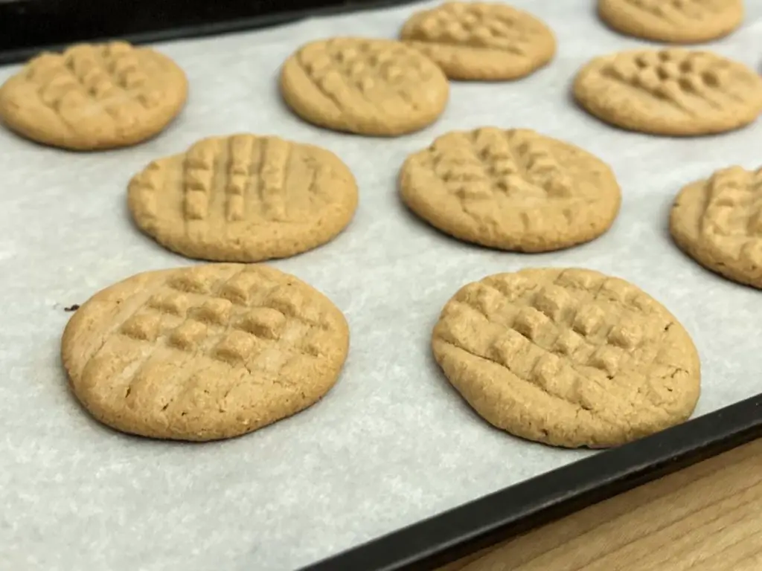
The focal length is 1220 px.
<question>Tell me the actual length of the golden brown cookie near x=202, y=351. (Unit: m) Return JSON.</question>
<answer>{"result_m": 0.068}</answer>
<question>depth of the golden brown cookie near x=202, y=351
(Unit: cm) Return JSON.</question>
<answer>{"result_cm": 29.2}</answer>
